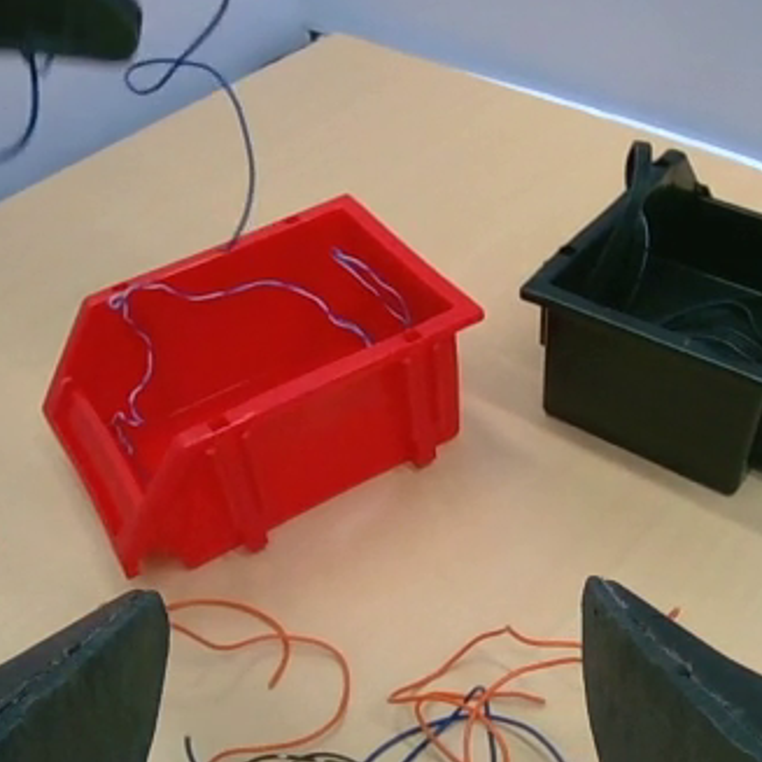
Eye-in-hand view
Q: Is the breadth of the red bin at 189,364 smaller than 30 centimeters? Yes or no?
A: yes
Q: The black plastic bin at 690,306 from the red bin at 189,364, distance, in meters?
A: 0.27 meters
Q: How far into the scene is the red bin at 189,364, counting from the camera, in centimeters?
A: 46 centimeters
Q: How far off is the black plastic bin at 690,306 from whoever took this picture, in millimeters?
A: 500 millimeters
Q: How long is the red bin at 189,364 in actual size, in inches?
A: 7 inches
